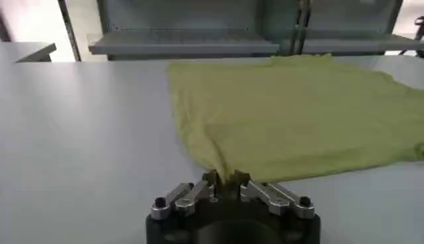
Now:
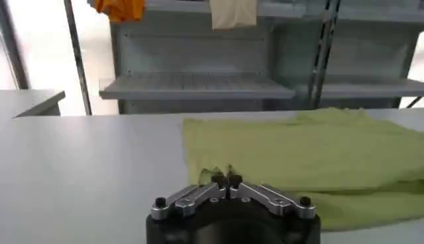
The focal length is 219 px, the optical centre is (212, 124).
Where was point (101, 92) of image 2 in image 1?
[90, 47]
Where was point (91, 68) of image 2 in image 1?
[76, 25]
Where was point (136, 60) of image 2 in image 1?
[123, 16]
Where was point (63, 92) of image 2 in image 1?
[53, 44]
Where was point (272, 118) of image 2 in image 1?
[249, 63]
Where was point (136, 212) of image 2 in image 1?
[130, 120]
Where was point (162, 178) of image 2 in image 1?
[150, 101]
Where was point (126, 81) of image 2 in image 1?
[115, 37]
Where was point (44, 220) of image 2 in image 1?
[61, 125]
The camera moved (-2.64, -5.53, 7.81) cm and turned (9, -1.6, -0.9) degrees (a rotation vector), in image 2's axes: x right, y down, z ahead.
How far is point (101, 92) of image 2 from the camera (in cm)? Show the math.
In image 1: (90, 47)
Lens distortion: small
With the camera's turn undone = (90, 47) rotated by (-9, 1.6, 0.9) degrees = (104, 83)
Parallax in y = 83 - 92 = -9 px, too small to triangulate
Estimated depth: about 94.3 cm
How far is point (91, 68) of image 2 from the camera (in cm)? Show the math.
In image 1: (76, 25)
Lens distortion: small
With the camera's turn undone = (76, 25) rotated by (-9, 1.6, 0.9) degrees = (93, 63)
Parallax in y = 63 - 68 = -5 px, too small to triangulate
Estimated depth: about 142.1 cm
